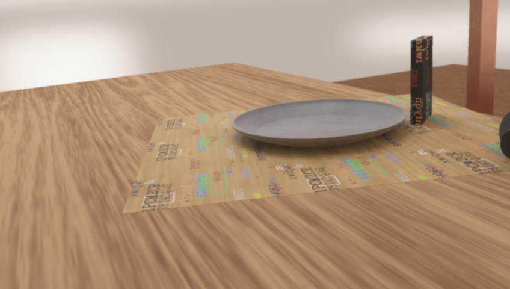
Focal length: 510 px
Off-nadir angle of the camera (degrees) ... 75
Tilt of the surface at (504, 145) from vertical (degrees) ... 0
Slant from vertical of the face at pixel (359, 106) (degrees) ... 56
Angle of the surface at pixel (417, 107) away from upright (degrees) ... 0
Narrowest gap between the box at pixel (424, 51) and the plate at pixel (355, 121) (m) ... 0.006
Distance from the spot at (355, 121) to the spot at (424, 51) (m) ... 0.123
